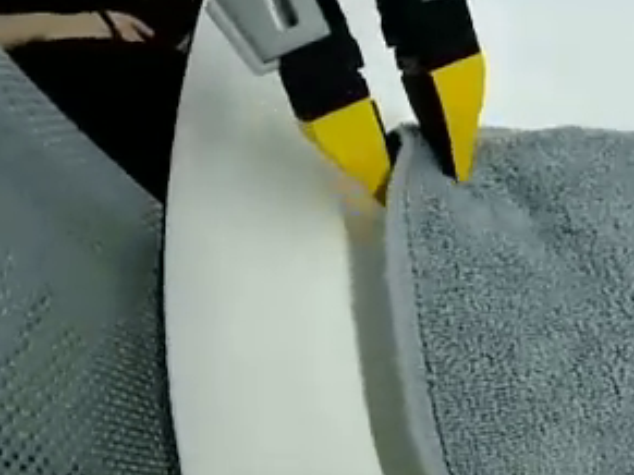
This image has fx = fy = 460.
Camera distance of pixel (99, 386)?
About 13.1 centimeters.
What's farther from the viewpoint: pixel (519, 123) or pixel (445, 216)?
The farther one is pixel (519, 123).
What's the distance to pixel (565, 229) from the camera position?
That's 15.2 centimeters.
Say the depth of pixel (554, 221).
Roughly 15.4 centimeters.
